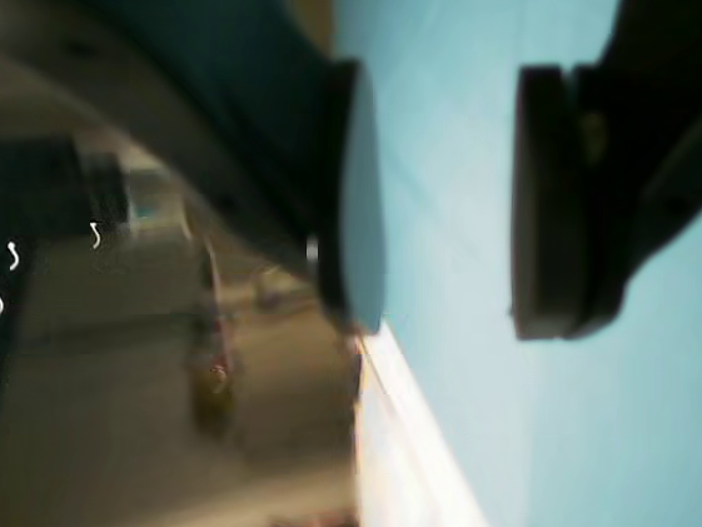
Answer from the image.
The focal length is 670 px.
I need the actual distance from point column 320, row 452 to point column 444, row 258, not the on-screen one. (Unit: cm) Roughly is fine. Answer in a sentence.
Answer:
Measured in 3D, the distance from point column 320, row 452 to point column 444, row 258 is 361 cm.
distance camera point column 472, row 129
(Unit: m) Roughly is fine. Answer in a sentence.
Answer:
Point column 472, row 129 lies at roughly 0.49 m from the camera.
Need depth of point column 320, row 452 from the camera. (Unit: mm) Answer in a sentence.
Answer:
The camera sees point column 320, row 452 at a depth of 4030 mm.
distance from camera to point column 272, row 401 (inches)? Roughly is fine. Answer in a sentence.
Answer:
From where the picture was taken, point column 272, row 401 is about 163 in away.
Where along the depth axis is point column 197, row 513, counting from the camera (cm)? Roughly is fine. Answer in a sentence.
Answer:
Looking through the camera, point column 197, row 513 is about 387 cm away.
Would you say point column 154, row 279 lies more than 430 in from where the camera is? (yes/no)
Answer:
no
